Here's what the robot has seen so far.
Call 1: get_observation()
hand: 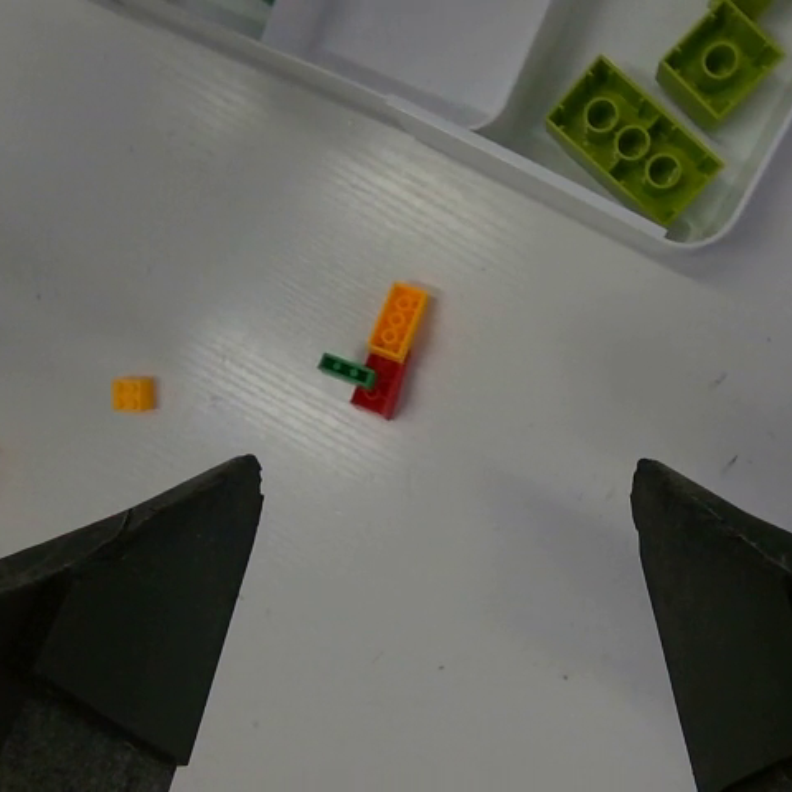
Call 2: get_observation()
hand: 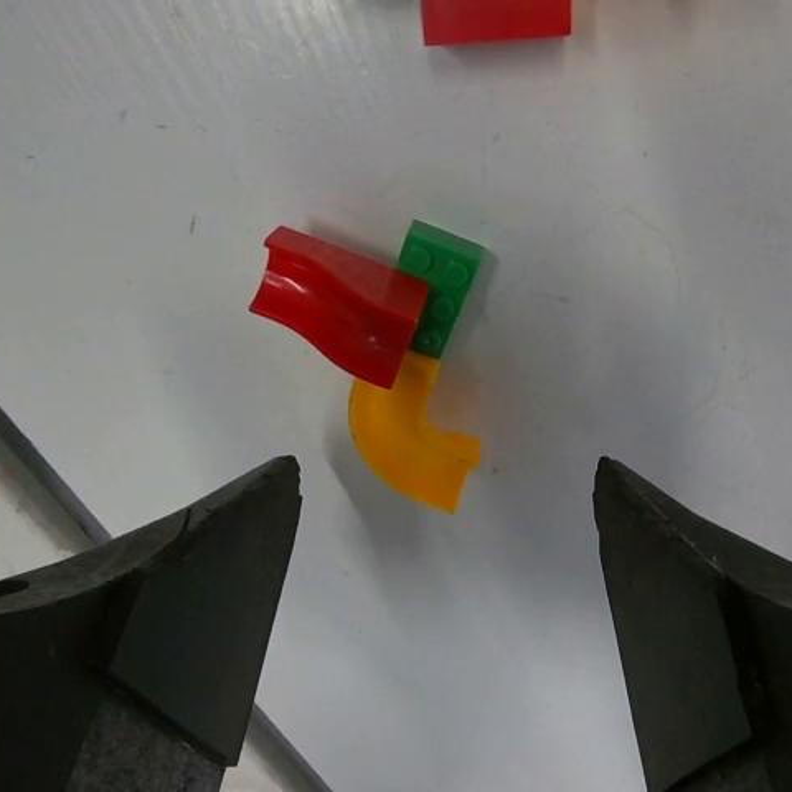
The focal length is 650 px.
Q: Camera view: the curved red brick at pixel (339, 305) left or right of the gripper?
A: Left!
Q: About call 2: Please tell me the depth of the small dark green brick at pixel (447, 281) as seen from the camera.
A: About 13.1 centimetres from the camera.
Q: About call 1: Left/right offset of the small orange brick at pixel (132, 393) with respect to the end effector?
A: My estimate is 15.9 centimetres to the left.
